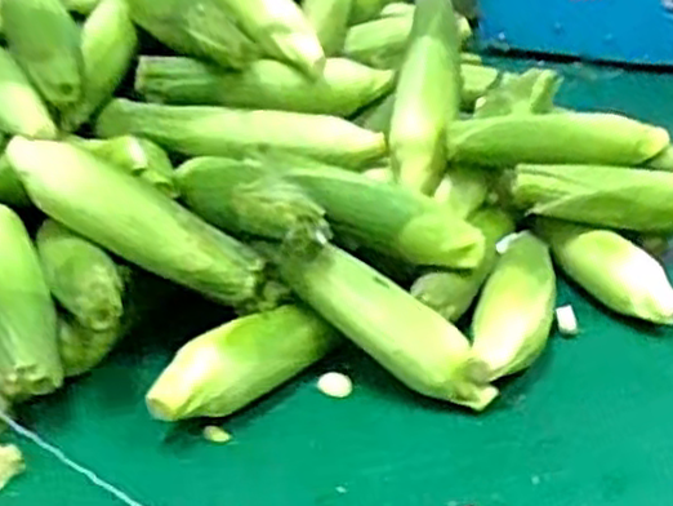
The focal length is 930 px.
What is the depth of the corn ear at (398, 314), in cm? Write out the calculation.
Edge pixels: (280, 245), (492, 400)
Physical size: about 20.5 cm
Apparent size = sqrt((492 - 280)^2 + (400 - 245)^2) = 263 px
Distance = focal length * physical size / apparent size = 930 * 20.5 / 263 = 72.5 cm
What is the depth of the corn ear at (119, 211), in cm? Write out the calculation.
Edge pixels: (5, 149), (258, 288)
Physical size: about 23.1 cm
Apparent size = sqrt((258 - 5)^2 + (288 - 149)^2) = 289 px
Distance = focal length * physical size / apparent size = 930 * 23.1 / 289 = 74.3 cm
